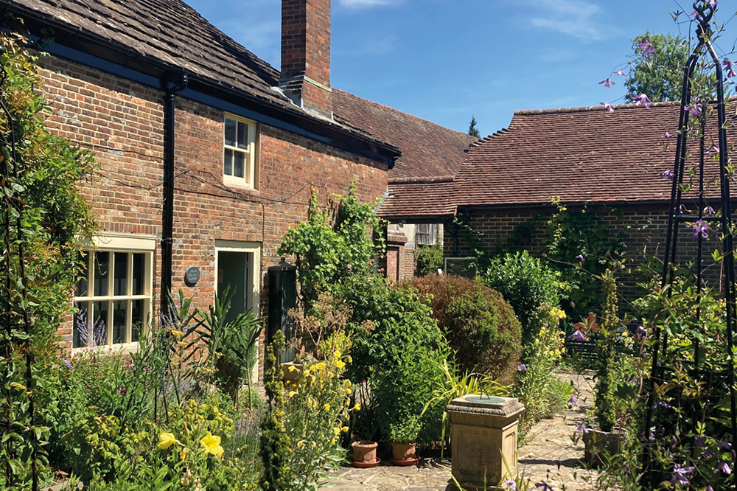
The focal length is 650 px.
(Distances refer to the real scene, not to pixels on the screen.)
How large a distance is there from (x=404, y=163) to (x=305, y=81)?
955cm

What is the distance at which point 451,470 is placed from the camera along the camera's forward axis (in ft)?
19.9

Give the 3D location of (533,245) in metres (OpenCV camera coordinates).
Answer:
(4.04, 0.01, 15.85)

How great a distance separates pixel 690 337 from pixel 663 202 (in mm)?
12143

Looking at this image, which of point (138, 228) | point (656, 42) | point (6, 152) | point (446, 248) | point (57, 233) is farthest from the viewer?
point (656, 42)

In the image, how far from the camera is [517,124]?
64.5ft

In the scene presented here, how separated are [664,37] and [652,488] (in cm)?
3596

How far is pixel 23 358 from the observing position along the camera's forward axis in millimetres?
3666

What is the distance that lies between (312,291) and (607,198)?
7.82 metres

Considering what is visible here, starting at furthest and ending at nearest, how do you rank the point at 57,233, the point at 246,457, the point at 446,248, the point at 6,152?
the point at 446,248 > the point at 57,233 > the point at 246,457 > the point at 6,152

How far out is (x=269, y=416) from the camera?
15.4ft

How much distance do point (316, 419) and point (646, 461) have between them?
2540mm

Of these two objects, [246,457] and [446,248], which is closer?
[246,457]

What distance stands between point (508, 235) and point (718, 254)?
13107 mm

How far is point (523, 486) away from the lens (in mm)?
4879

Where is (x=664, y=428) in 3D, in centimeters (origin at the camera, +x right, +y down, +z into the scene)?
(164, 102, 361)

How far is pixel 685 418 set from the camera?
3496 millimetres

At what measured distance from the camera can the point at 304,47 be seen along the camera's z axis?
43.2ft

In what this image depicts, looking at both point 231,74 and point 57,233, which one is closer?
point 57,233

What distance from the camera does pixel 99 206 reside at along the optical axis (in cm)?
823

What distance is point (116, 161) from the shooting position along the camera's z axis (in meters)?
8.53

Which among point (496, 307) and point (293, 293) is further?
point (293, 293)

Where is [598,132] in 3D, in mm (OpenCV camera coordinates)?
(6507, -3196, 18328)
